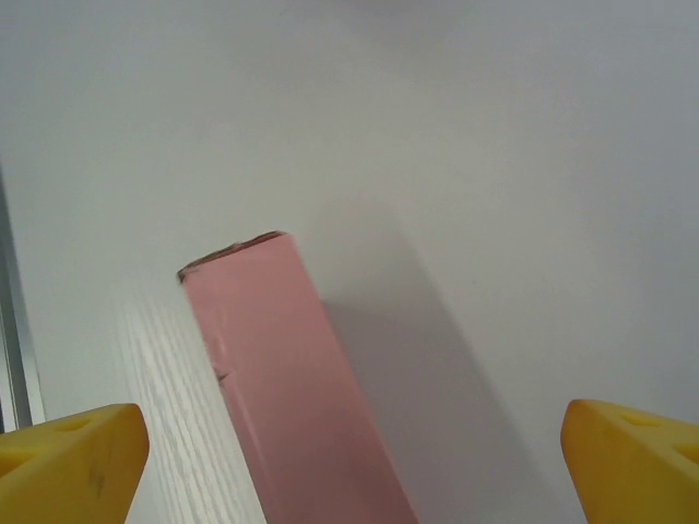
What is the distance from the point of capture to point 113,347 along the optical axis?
0.255m

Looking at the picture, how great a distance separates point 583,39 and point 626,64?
0.035 m

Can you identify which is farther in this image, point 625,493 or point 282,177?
point 282,177

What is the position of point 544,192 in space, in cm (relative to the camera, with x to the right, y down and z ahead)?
(12.2, -4.3, 26.8)

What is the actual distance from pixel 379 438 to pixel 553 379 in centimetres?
13.7

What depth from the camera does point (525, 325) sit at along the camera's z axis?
0.785 feet

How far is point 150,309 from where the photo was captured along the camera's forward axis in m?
0.262

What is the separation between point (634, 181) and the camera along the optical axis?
0.265 meters

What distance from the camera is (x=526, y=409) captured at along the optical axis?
224 mm

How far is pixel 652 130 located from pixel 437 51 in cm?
15.6

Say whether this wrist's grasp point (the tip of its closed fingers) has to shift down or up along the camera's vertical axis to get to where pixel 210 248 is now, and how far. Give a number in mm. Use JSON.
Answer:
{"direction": "up", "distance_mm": 44}

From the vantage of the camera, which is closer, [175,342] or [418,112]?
[175,342]

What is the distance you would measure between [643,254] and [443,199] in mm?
121

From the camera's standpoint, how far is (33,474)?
63 millimetres

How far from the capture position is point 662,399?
220 mm

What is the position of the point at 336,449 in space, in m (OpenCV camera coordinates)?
(-0.005, 0.058, 0.131)

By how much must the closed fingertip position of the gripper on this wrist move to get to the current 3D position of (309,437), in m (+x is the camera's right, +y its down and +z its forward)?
(-0.014, 0.019, 0.038)

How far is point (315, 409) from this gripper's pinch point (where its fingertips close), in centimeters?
4.4

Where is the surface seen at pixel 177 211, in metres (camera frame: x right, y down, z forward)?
(-0.117, -0.034, 0.286)

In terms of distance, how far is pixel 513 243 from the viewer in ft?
0.844

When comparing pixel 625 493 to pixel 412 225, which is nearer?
pixel 625 493

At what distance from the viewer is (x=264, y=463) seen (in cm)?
12.8

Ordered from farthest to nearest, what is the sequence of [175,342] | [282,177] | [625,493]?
1. [282,177]
2. [175,342]
3. [625,493]

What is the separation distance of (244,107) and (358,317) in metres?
0.180

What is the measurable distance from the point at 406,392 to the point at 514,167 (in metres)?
0.159

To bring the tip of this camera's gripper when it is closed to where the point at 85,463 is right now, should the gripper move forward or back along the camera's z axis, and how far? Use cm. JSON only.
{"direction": "back", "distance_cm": 1.9}

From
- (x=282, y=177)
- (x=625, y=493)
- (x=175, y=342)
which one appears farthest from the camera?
(x=282, y=177)
